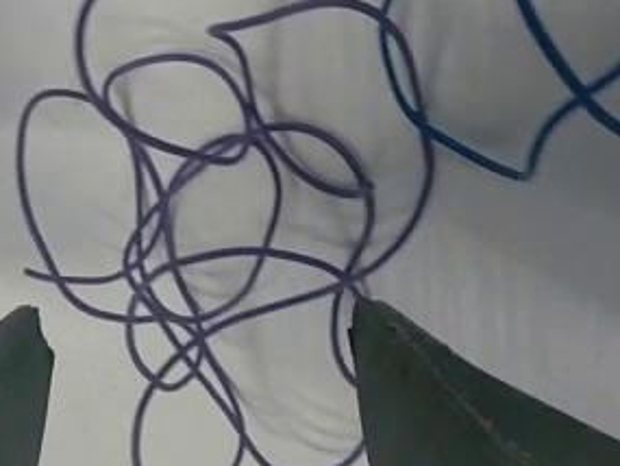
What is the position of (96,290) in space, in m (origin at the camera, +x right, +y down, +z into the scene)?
(-0.063, 0.017, 0.246)

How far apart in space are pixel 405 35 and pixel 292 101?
0.031m

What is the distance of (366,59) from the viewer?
0.174m

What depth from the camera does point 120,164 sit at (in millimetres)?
225

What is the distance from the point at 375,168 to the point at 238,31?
45mm

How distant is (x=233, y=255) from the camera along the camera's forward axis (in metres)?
0.210

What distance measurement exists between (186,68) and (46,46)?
0.052 meters

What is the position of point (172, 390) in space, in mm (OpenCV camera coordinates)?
(-39, 45, 238)

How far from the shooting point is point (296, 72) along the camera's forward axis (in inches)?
7.26

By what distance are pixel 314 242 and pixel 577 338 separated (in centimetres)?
5.9

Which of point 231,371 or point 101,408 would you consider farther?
point 101,408

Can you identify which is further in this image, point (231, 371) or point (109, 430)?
point (109, 430)

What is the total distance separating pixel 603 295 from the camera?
0.159 m

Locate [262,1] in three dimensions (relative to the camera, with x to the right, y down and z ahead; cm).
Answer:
(-1.1, -5.1, 18.4)

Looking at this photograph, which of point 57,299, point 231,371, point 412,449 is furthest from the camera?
point 57,299

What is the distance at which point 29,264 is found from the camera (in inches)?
10.34

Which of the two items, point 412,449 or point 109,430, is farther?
point 109,430

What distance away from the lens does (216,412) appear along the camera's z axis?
230 mm

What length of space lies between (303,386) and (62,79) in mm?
106

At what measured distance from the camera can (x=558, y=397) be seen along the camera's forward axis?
170 mm

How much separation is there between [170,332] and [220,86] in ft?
0.238

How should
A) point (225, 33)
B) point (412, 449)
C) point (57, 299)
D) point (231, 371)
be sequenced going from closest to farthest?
point (412, 449)
point (225, 33)
point (231, 371)
point (57, 299)

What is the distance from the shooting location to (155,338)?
23.6cm
